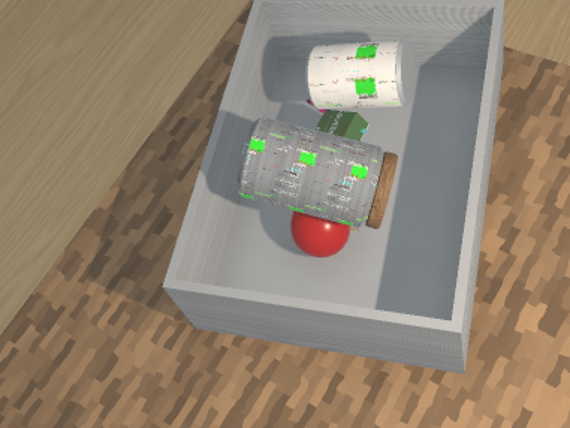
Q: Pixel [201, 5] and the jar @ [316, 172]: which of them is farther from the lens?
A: pixel [201, 5]
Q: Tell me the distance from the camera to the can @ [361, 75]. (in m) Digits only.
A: 0.904
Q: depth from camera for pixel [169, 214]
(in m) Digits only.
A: 1.038
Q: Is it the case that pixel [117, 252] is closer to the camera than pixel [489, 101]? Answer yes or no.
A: no
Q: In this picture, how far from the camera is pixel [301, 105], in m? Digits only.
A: 1.073
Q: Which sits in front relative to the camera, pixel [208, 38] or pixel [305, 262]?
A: pixel [305, 262]
